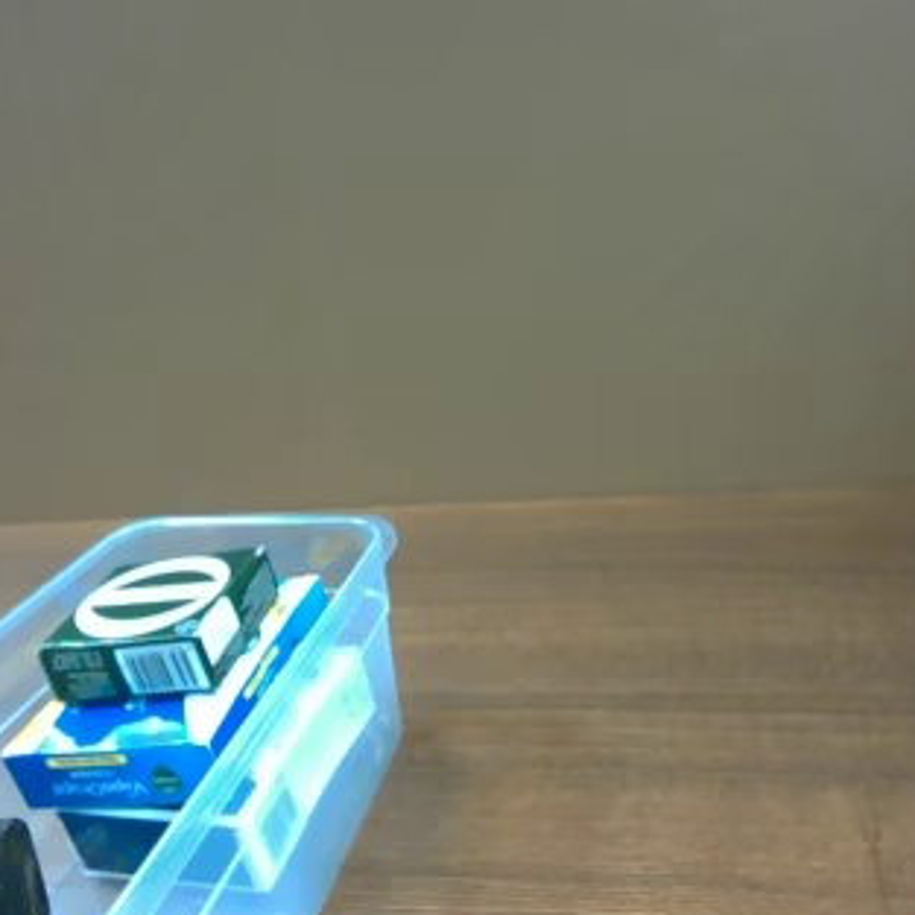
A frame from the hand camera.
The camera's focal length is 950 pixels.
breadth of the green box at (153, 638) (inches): 3
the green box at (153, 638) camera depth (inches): 13
